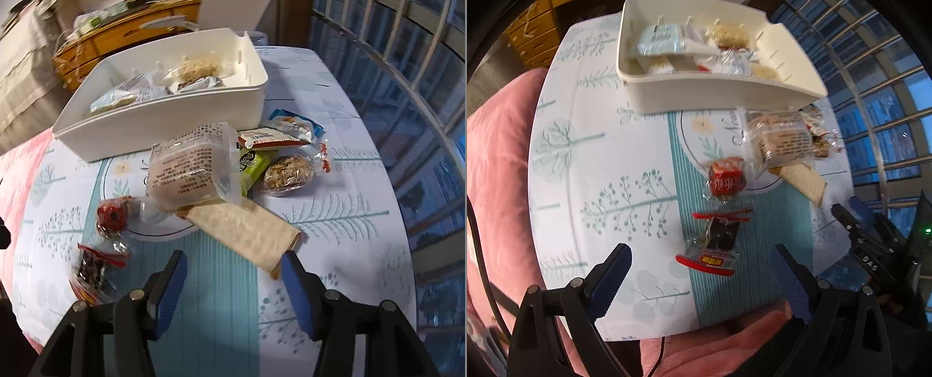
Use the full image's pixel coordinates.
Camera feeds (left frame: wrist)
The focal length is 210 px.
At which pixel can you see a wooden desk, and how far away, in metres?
(125,40), 0.802 metres

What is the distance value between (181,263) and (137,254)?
0.137 meters

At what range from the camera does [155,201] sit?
0.207 m

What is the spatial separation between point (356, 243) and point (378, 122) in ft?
4.618

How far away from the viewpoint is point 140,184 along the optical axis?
25.4cm

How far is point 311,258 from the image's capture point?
0.195 metres

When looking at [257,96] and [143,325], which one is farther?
[257,96]

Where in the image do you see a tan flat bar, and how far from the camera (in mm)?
[243,232], 199 mm

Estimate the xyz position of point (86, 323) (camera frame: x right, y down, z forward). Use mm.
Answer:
(-56, 50, 50)

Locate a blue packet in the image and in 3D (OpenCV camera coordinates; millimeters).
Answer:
(295, 124), at (81, -83, 249)

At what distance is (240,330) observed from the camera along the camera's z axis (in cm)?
16.5

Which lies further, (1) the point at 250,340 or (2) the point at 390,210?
(2) the point at 390,210

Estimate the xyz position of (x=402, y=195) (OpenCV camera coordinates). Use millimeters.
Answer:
(386, 10, 350)

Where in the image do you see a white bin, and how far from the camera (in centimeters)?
[166,124], 23.7 centimeters

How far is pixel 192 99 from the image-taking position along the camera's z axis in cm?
20.7

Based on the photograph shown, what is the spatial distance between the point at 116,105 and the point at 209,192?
0.226 m

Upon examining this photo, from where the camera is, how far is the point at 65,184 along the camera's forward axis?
10.56 inches

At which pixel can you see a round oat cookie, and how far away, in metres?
[287, 173], 0.211 metres

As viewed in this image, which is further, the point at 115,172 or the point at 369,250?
the point at 115,172

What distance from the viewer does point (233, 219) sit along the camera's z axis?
8.08 inches

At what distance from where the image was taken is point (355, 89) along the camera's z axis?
102.1cm

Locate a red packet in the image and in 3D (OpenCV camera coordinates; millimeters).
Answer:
(112, 216), at (-135, 30, 202)

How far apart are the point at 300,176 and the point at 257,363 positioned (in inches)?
7.80
